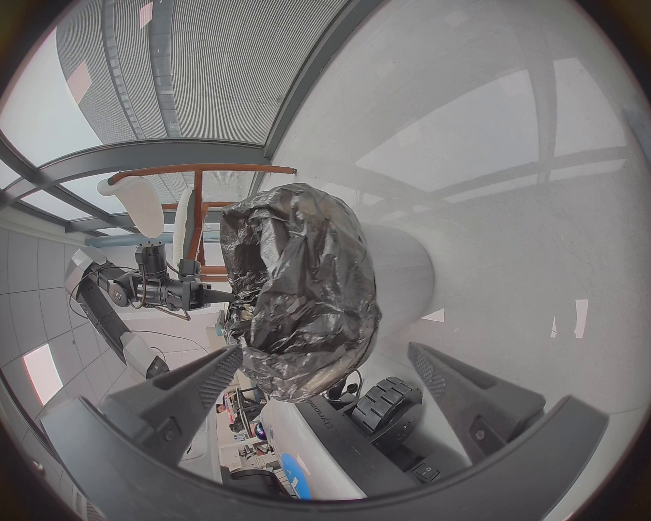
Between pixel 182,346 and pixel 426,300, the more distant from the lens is pixel 182,346.
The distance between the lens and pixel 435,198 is 23 centimetres.
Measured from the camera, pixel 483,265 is 18 centimetres away.
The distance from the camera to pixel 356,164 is 36 centimetres.
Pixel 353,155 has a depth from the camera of 37 centimetres.
